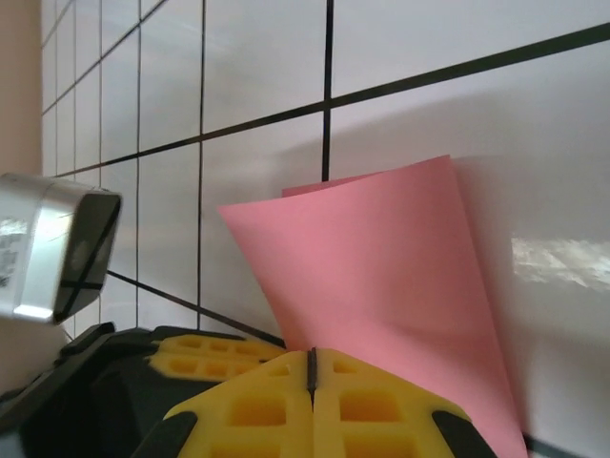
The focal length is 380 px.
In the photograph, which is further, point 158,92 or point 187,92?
point 158,92

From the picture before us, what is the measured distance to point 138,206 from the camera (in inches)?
11.41

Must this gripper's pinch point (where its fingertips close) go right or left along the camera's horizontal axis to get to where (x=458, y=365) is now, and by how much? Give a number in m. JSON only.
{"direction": "right", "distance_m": 0.043}

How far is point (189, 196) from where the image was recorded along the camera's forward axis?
0.753 feet

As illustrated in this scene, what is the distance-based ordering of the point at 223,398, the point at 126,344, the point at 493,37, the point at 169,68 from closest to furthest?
the point at 223,398, the point at 493,37, the point at 126,344, the point at 169,68

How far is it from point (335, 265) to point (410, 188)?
0.129 ft

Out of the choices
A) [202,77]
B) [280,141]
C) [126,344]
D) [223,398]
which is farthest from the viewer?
[202,77]

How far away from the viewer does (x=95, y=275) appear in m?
0.14

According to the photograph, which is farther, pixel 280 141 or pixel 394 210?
pixel 280 141

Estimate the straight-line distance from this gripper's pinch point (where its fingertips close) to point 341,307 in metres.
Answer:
0.05

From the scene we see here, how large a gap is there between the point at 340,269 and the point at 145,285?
0.20 m

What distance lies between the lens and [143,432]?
0.12 m

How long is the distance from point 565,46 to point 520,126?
0.02m

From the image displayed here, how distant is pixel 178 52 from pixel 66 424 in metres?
0.21

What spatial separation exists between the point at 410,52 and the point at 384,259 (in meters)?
0.07

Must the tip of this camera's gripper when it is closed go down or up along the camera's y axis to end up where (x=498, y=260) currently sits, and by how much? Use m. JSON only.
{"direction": "up", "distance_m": 0.027}

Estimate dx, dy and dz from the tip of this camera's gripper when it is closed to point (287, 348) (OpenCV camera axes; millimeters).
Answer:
(-10, 16, 71)

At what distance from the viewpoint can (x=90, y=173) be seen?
0.39 meters

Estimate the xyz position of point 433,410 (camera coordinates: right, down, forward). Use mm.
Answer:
(22, 30, 63)

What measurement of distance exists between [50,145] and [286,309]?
0.55 metres

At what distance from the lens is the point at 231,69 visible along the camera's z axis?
19.4 centimetres

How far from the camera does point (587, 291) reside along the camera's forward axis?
0.286ft

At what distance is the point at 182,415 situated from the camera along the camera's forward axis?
6.3 centimetres

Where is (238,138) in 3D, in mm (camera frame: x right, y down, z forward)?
(-33, -47, 189)

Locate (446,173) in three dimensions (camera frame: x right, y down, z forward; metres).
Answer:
(0.040, -0.017, 0.105)

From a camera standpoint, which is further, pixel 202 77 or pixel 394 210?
pixel 202 77

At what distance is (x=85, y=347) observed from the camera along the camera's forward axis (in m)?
0.16
